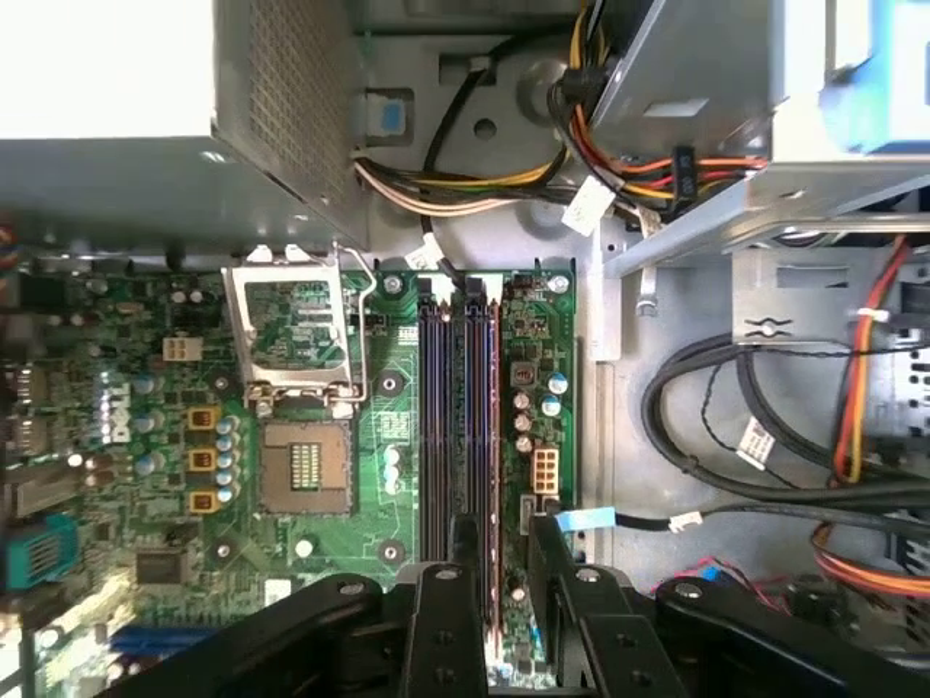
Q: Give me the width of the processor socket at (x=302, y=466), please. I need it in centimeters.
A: About 4.0 centimeters, judging by the image.
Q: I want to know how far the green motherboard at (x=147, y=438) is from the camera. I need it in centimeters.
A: Looks like 25.7 centimeters.
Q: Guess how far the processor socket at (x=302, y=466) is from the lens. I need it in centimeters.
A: The processor socket at (x=302, y=466) sits about 25.5 centimeters away.
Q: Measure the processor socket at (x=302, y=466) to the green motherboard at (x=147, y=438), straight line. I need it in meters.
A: 0.072 meters or so.
